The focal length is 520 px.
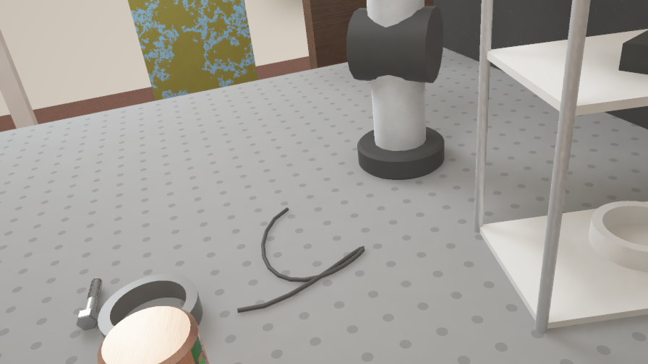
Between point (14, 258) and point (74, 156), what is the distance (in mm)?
322

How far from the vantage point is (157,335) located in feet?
1.14

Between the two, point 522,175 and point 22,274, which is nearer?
point 22,274

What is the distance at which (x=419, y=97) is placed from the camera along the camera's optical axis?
28.39 inches

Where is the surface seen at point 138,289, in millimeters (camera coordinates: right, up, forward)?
(-199, -116, 557)

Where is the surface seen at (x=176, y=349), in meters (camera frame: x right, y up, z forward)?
(-0.095, -0.107, 0.333)

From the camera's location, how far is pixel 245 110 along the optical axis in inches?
42.16

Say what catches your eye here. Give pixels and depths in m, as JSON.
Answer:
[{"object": "bolt", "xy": [90, 307], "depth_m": 0.548}]

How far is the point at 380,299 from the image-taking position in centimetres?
53.2

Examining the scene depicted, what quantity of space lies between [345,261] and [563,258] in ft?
0.76

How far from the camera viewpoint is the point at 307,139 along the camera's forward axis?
2.976 feet

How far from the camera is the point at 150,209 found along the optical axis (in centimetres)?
75.0

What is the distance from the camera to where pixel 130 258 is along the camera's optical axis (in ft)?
2.12

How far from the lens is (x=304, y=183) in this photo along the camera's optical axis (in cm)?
76.9

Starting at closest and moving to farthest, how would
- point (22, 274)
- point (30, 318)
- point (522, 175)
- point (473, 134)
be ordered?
1. point (30, 318)
2. point (22, 274)
3. point (522, 175)
4. point (473, 134)

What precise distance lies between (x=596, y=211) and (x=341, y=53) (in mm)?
992

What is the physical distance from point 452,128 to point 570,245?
1.180 feet

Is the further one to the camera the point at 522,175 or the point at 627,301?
the point at 522,175
